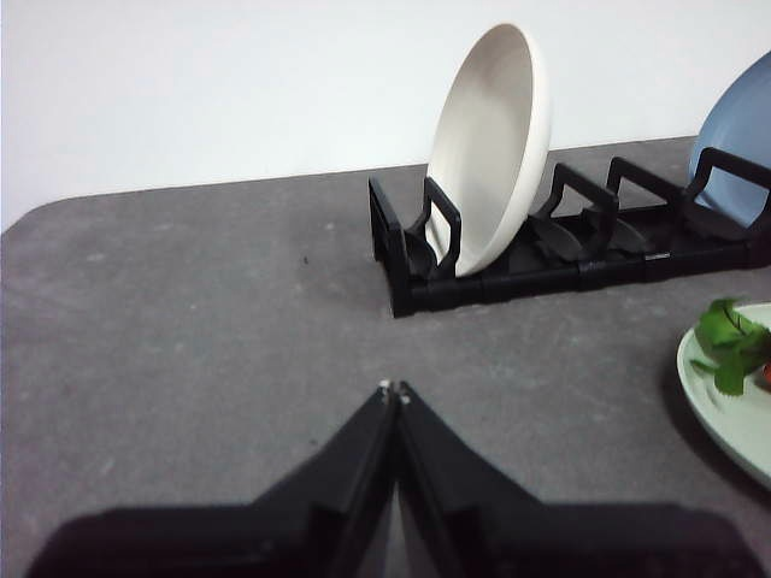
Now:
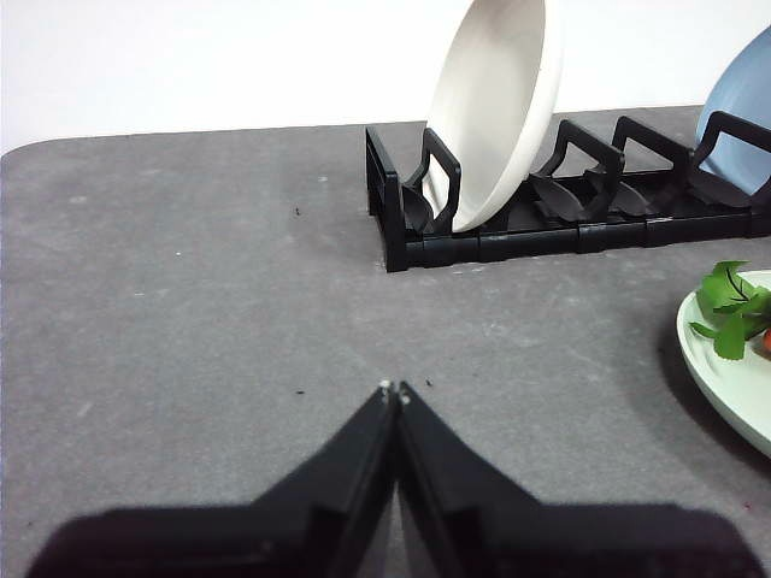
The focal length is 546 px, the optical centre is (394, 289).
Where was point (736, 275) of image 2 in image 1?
[733, 310]
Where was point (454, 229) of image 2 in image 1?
[458, 274]
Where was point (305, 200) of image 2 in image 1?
[313, 248]
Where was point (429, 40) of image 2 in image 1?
[427, 88]
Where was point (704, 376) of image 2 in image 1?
[705, 413]
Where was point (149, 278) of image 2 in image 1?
[166, 333]
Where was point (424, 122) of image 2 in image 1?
[426, 166]
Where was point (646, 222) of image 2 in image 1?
[644, 258]
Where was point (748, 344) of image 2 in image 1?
[748, 379]
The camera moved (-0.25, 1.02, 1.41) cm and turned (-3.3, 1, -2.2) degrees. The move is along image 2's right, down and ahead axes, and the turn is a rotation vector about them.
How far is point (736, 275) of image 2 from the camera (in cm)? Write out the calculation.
In image 1: (733, 310)
Lens distortion: small
Corrected for the turn = (733, 310) rotated by (3.3, -1, 2.2) degrees = (719, 291)
Disparity in x = 719 - 736 = -17 px
Pixels from centre = 719 - 394 = 325 px
Depth = (focal length * move right - pixels from centre * move ahead) / disparity = (546 * (-0.25) - 325 * 1.41) / (-17) = (-136.5 - 458.25) / (-17) = -594.75 / (-17) = 35.0 cm
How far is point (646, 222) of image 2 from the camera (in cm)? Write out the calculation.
In image 1: (644, 258)
Lens distortion: small
Corrected for the turn = (644, 258) rotated by (3.3, -1, 2.2) degrees = (635, 236)
Disparity in y = 236 - 222 = 14 px
Pixels from centre = 236 - 289 = -53 px
Depth = (focal length * move down - pixels from centre * move ahead) / disparity = (546 * 1.02 - (-53) * 1.41) / 14 = (556.92 - (-74.73)) / 14 = 631.65 / 14 = 45.1 cm
